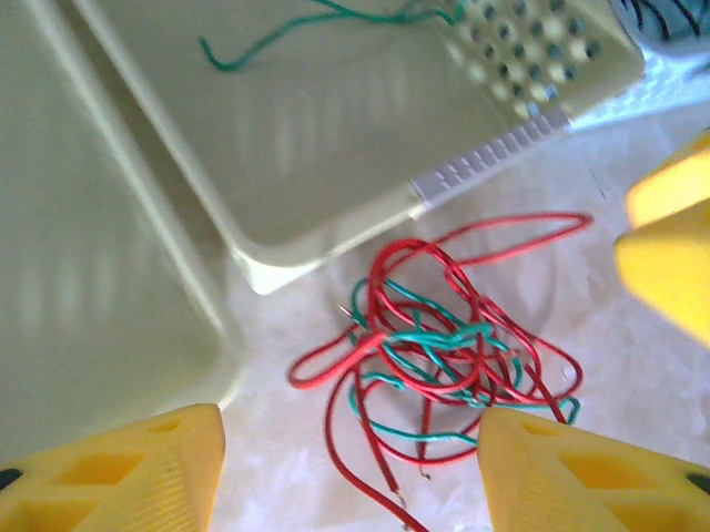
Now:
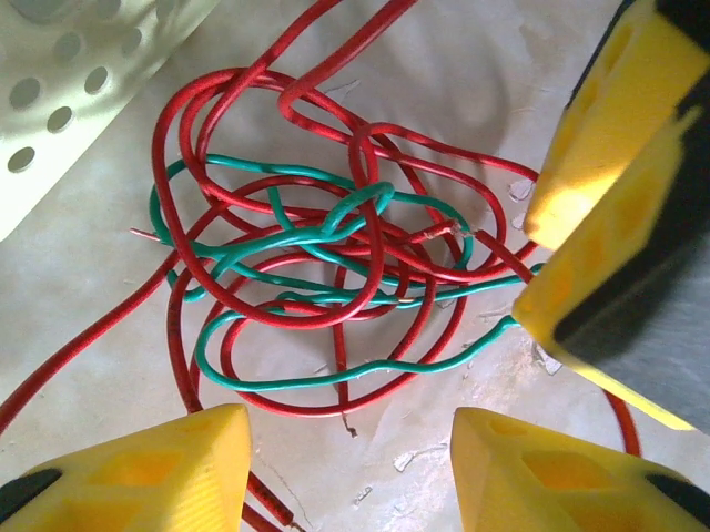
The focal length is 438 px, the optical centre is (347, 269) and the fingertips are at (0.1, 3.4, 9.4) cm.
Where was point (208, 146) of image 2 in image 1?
[391, 275]
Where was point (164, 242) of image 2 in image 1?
[354, 317]
